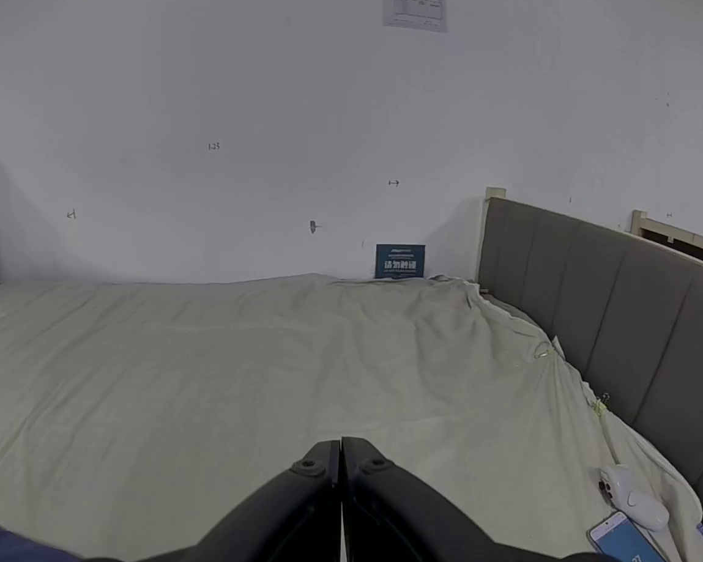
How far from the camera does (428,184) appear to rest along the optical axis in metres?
1.164

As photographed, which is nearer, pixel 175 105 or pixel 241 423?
pixel 241 423

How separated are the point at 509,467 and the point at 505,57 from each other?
4.217 ft

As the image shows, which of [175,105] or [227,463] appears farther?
[175,105]

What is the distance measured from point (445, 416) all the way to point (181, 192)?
1083 millimetres

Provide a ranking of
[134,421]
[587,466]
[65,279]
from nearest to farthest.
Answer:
[587,466] < [134,421] < [65,279]

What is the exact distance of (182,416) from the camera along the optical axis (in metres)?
0.496

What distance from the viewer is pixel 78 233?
1100 mm

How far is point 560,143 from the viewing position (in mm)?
1136

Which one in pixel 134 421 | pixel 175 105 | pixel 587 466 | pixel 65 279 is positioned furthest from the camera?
pixel 65 279

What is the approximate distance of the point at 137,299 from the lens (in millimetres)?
951

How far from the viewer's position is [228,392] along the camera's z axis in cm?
56.9

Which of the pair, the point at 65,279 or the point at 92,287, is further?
the point at 65,279

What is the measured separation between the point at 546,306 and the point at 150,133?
1.325 meters

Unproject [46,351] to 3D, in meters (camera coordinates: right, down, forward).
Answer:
(-0.726, 0.163, 0.606)

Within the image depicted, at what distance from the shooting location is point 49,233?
108.4 centimetres

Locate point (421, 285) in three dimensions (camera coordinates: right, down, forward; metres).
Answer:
(0.232, 0.014, 1.132)

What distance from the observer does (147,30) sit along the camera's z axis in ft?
2.913

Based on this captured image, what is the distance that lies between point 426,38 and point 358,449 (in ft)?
4.223

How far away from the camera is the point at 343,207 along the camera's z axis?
3.833 ft

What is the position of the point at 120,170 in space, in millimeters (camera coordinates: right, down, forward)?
(-840, -410, 1047)

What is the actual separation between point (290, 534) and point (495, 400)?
0.568 m

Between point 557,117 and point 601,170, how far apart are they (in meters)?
0.314
